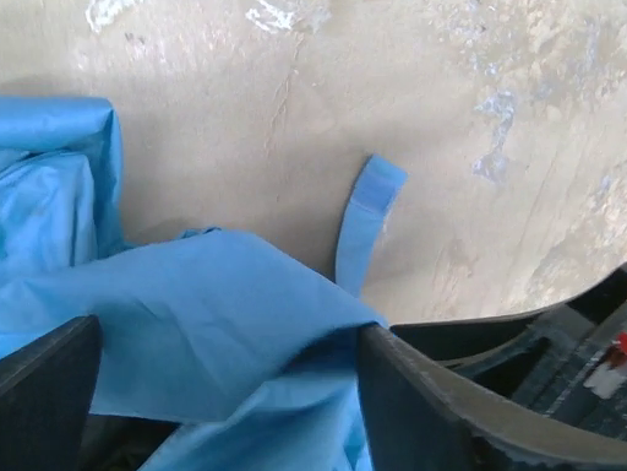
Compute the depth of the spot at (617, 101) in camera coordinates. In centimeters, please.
39.2 cm from the camera.
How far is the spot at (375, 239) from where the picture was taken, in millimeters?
I'd say 327 mm.
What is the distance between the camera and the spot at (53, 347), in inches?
Roughly 4.2 in from the viewpoint.
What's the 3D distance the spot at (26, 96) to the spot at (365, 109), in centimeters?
Somewhere around 17.3 cm.
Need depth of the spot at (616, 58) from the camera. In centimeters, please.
It's 38.0 cm away.
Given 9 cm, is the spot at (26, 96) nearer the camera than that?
Nope
